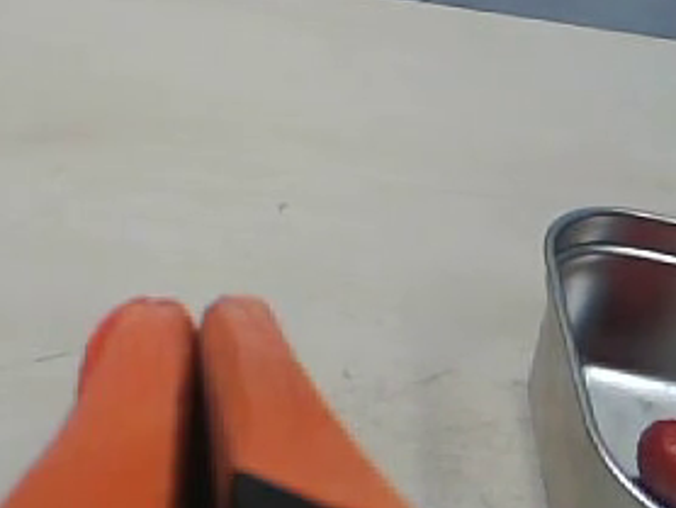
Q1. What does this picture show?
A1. My orange gripper fingers are over a pale surface, with an open metal container at the right that has something red inside.

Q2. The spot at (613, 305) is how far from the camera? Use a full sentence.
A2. Measured from the camera, the spot at (613, 305) is 45.5 cm away.

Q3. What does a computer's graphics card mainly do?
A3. It produces the images that are shown on the screen.

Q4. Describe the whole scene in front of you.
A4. I see a pale, mostly bare surface with a few small dark marks on it, and a strip of grey-blue beyond its far edge. My two orange fingers reach up from the bottom of the view. On the right, partly out of view, is a shiny open metal container with a red object in it.

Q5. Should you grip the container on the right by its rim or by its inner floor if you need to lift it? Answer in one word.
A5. Rim

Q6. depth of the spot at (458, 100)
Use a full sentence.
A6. By my estimate, the spot at (458, 100) is 61.1 cm from the camera.

